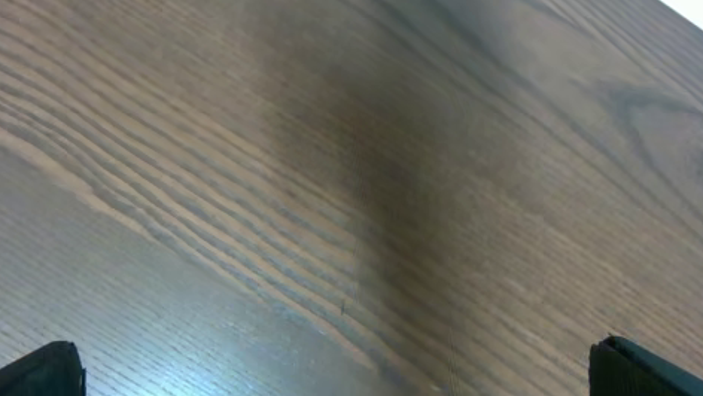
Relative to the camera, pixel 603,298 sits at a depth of thirty-four centimetres.
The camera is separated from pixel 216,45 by thirty-one centimetres.
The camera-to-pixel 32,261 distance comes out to twenty-seven centimetres.
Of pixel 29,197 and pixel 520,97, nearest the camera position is pixel 29,197.
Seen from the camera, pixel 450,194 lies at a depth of thirty-two centimetres.
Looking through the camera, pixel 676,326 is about thirty-four centimetres away.
